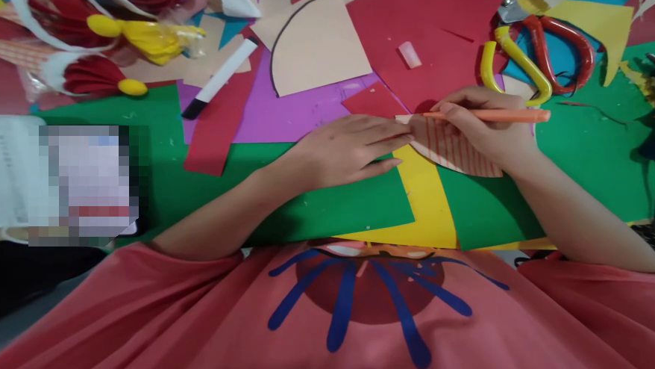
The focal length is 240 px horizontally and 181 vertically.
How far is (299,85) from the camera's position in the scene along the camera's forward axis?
0.236 meters

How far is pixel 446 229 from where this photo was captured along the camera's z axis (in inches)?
11.14

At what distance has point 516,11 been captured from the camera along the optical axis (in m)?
0.168

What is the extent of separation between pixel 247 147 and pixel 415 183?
0.193 metres

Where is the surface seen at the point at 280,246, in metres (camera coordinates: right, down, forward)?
(-0.051, 0.092, 0.310)

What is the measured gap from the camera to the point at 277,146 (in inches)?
10.49

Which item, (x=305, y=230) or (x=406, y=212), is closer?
(x=406, y=212)

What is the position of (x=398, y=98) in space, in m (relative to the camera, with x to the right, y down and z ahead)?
(0.073, -0.118, 0.222)

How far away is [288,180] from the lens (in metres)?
0.229

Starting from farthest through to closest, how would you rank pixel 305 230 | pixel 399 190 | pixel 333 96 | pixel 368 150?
pixel 305 230
pixel 399 190
pixel 333 96
pixel 368 150

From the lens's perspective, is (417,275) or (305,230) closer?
(417,275)

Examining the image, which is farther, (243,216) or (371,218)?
(371,218)

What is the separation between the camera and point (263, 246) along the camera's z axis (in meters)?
0.323

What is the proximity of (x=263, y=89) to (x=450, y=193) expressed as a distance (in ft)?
0.831

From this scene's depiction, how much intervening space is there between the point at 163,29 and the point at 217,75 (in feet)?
0.195

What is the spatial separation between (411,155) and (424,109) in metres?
0.067

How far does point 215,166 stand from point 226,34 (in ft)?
0.593

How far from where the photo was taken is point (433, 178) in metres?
0.253

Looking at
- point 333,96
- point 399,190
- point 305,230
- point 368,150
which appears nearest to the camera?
point 368,150

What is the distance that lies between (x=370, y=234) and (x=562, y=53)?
331 millimetres

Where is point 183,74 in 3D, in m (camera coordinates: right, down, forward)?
(-0.148, -0.152, 0.254)

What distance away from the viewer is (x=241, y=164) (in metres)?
0.282

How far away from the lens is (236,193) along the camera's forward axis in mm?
247
